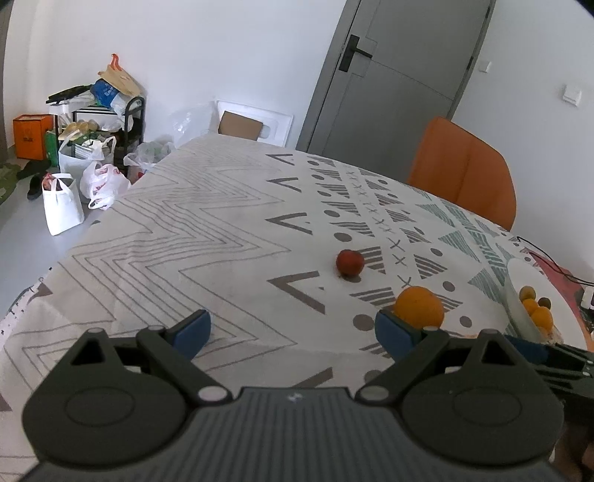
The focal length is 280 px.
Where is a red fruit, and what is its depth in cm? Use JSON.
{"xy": [350, 262], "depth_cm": 22.1}
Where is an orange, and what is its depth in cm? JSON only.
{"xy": [420, 307], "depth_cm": 18.4}
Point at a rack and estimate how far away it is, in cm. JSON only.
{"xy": [127, 128], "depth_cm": 124.3}
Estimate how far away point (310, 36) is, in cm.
116.1
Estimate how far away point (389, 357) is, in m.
0.18
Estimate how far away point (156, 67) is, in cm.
120.4
